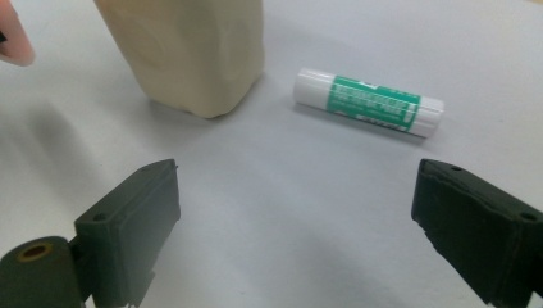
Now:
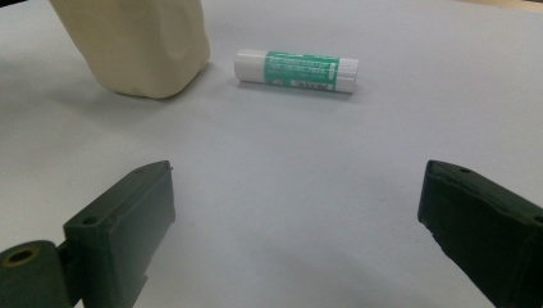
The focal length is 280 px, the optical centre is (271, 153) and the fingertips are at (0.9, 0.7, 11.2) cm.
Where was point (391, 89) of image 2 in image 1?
[473, 136]
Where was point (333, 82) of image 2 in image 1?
[408, 126]
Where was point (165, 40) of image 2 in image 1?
[222, 62]
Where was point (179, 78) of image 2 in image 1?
[231, 100]
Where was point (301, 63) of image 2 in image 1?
[373, 97]
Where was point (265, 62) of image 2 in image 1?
[331, 89]
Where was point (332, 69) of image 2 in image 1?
[410, 111]
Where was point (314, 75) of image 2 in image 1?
[387, 114]
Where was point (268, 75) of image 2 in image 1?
[332, 105]
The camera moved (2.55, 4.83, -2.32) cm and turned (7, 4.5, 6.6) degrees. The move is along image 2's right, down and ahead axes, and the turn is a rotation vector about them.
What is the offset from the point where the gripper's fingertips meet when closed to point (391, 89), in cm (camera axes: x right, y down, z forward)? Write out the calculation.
Same point in image 1: (473, 136)
Lens distortion: small
Corrected for the turn = (473, 136) rotated by (-7, -4.5, -6.6) degrees = (439, 150)
Disparity in y = 150 - 89 = 61 px
Pixels from centre = 150 - 153 = -3 px
Depth = (focal length * move down - pixels from centre * move ahead) / disparity = (280 * 4.83 - (-3) * (-2.32)) / 61 = (1352.4 - 6.96) / 61 = 1345.44 / 61 = 22.1 cm
Right of the camera = (x - centre x) * depth / focal length = (391 - 271) * 22.1 / 280 = 9.5 cm
Down from the camera = (y - centre y) * depth / focal length = (89 - 153) * 22.1 / 280 = -5.1 cm
Offset = (right, down, depth) - fingertips = (9.5, -5.1, 22.1) - (0.9, 0.7, 11.2) = (8.6, -5.8, 10.9) cm
Is that point where the fingertips would close? no
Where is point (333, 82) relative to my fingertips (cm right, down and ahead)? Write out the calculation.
Same point in image 1: (408, 126)
Lens distortion: small
Corrected for the turn = (408, 126) rotated by (-7, -4.5, -6.6) degrees = (379, 147)
Disparity in y = 147 - 82 = 65 px
Pixels from centre = 147 - 153 = -6 px
Depth = (focal length * move down - pixels from centre * move ahead) / disparity = (280 * 4.83 - (-6) * (-2.32)) / 65 = (1352.4 - 13.92) / 65 = 1338.48 / 65 = 20.6 cm
Right of the camera = (x - centre x) * depth / focal length = (333 - 271) * 20.6 / 280 = 4.6 cm
Down from the camera = (y - centre y) * depth / focal length = (82 - 153) * 20.6 / 280 = -5.2 cm
Offset = (right, down, depth) - fingertips = (4.6, -5.2, 20.6) - (0.9, 0.7, 11.2) = (3.7, -5.9, 9.4) cm
Is that point where the fingertips would close? no
